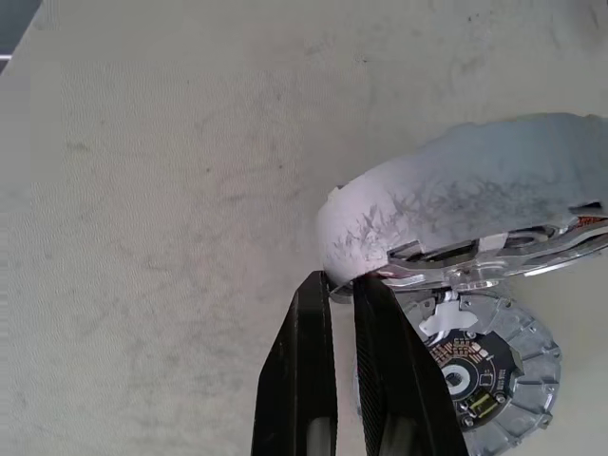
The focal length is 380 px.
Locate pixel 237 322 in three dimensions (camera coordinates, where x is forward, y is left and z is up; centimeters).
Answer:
(15.9, 2.6, -3.8)

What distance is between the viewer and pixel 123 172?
150mm

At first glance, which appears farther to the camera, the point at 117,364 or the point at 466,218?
the point at 117,364

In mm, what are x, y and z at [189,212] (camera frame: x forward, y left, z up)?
(155, 44, 8)

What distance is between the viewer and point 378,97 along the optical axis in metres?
0.166

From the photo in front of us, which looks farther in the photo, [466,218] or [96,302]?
[96,302]

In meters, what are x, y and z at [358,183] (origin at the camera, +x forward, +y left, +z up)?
(0.081, -0.013, 0.010)

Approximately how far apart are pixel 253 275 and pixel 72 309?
0.239 ft

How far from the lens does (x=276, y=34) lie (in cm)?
15.9

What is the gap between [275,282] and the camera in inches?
6.32

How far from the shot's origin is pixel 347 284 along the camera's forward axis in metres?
0.091

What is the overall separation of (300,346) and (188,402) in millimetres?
110

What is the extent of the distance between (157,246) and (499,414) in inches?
5.81

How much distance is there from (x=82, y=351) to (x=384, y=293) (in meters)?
0.133

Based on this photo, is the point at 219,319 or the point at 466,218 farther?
the point at 219,319

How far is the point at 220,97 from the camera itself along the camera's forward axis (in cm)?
15.5

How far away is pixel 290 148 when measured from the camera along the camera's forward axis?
16.2 cm

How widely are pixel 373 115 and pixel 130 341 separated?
5.54 inches

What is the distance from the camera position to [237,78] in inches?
6.14

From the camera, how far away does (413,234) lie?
2.92 inches

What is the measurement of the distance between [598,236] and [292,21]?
0.138 metres
